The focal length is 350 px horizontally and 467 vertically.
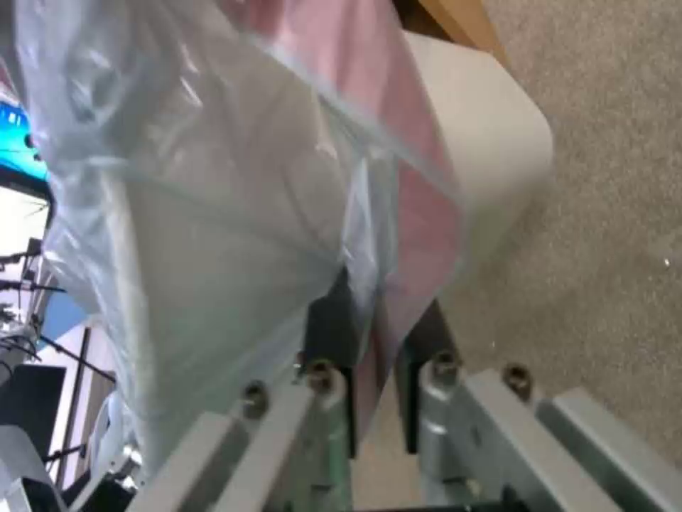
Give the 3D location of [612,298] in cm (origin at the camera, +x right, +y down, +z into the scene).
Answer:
(26.1, 2.9, 33.0)

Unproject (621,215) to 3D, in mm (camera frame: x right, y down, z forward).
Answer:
(280, -32, 342)

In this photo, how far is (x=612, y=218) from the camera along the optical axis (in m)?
0.348

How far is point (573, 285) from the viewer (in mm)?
359

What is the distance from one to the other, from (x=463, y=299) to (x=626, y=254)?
177mm

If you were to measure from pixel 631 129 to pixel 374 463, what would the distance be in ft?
1.475

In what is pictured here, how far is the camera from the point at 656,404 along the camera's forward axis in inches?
11.49

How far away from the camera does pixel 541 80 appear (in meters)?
0.436

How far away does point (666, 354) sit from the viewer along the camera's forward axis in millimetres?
292

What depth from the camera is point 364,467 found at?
538 millimetres

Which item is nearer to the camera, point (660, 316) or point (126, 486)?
point (126, 486)

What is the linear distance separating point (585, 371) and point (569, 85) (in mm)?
250

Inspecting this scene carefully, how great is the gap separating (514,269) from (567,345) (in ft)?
0.288

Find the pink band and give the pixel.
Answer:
(398, 214)

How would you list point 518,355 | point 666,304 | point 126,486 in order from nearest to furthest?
1. point 126,486
2. point 666,304
3. point 518,355

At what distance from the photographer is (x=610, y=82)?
37.4 centimetres

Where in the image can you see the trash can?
[484, 136]

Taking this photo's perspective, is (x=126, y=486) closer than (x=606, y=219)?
Yes

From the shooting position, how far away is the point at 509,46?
483 millimetres
